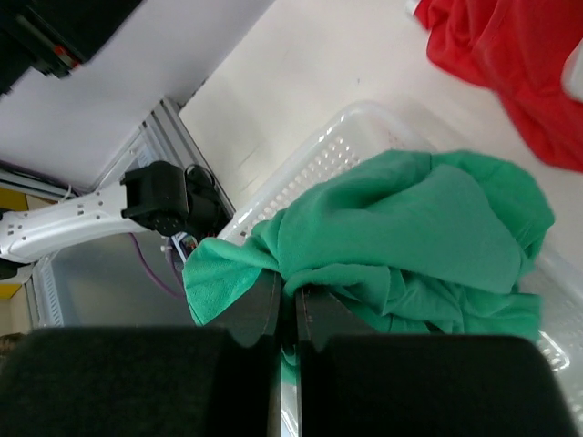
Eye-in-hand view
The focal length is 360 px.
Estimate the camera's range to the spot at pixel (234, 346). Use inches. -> 1.6 in
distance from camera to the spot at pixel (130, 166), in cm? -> 72.7 cm
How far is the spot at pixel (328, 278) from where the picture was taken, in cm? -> 11.2 cm
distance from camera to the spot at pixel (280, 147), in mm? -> 538 mm
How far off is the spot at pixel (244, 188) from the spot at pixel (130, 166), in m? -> 0.315 m
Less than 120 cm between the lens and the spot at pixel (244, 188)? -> Yep
